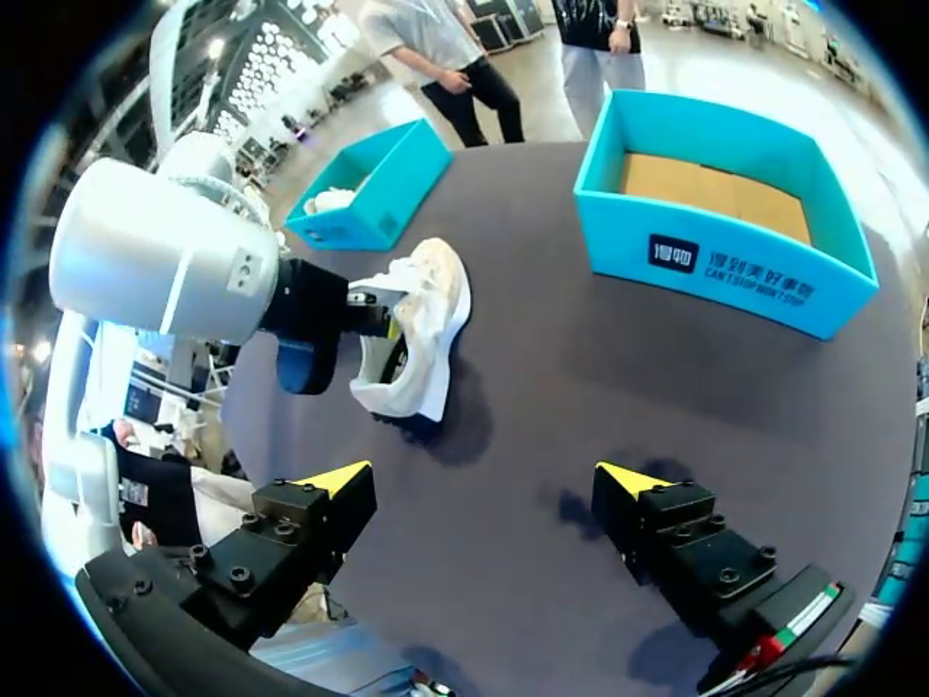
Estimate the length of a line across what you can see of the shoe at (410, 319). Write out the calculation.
Actual size ≈ 25.3 cm
Endpoints: (410, 256), (410, 434)
Size in pixels = 434 - 256 = 178 px
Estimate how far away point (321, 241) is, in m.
0.680
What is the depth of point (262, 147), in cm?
455.1
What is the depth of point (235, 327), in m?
0.162
